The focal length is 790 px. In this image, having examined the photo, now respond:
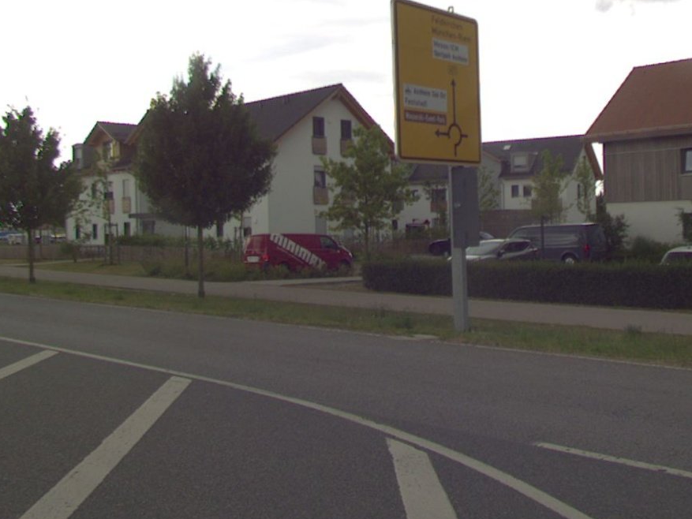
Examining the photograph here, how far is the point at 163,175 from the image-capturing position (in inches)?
878

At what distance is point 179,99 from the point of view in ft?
74.0

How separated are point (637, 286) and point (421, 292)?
7056 mm

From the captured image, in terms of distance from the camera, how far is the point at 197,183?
22.1 meters

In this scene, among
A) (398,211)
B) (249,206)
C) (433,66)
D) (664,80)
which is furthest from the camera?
(664,80)

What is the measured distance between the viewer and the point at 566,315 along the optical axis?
1836cm

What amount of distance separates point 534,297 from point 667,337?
297 inches

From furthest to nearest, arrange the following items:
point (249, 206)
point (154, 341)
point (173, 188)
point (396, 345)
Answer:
point (249, 206) → point (173, 188) → point (154, 341) → point (396, 345)

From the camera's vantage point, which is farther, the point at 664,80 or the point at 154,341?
the point at 664,80

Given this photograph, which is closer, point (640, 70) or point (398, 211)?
point (398, 211)

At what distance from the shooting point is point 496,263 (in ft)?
75.7

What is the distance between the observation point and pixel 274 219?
4425cm

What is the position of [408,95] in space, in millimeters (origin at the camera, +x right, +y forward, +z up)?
(1103, 13647, 2808)

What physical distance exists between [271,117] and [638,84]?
71.0 ft

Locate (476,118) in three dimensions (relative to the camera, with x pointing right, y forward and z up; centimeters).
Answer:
(254, 1502, 266)

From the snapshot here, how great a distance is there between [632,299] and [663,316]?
84.6 inches

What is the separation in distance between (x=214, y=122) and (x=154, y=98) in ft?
6.32

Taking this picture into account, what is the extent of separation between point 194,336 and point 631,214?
28644 millimetres

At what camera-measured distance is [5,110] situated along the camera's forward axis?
1252 inches

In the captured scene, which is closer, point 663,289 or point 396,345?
point 396,345

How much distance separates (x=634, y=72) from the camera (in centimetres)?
4038

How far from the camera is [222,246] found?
4045cm

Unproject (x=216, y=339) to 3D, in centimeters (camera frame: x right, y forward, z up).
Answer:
(-185, 1165, -112)
